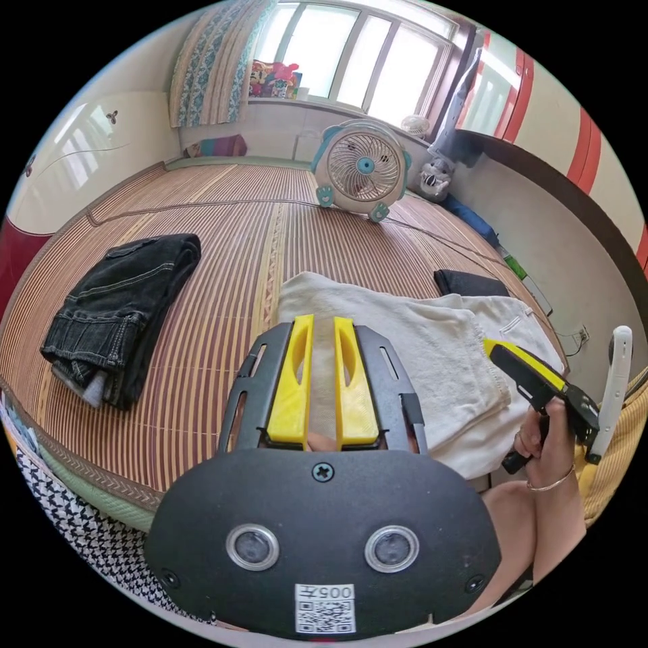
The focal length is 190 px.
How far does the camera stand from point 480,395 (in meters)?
0.259

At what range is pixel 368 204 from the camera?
1.990ft

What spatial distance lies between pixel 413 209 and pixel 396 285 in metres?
0.927

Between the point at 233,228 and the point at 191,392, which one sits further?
the point at 233,228

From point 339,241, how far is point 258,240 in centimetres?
21.9

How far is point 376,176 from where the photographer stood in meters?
0.539

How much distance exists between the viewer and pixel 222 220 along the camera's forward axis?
46.0 centimetres

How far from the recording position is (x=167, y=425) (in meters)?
0.181

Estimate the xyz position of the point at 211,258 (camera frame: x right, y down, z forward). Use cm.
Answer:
(-24.7, -15.1, 35.3)

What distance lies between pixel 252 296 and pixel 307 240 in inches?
9.33

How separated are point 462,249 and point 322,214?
2.430ft

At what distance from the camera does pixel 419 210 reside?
1.013 metres

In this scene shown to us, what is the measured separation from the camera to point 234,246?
1.271 feet

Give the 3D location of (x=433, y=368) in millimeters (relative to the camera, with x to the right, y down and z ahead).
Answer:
(177, 66, 279)

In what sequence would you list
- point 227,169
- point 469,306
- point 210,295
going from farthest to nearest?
point 227,169
point 469,306
point 210,295

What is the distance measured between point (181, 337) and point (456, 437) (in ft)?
1.532

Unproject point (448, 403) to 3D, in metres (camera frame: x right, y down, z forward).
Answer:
(0.197, 0.121, 0.252)

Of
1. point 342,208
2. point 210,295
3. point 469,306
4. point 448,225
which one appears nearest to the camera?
point 210,295

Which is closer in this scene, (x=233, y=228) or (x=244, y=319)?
(x=244, y=319)

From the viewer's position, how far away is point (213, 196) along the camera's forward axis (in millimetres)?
577

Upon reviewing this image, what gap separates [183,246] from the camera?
266 mm

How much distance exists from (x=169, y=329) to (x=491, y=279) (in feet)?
3.019
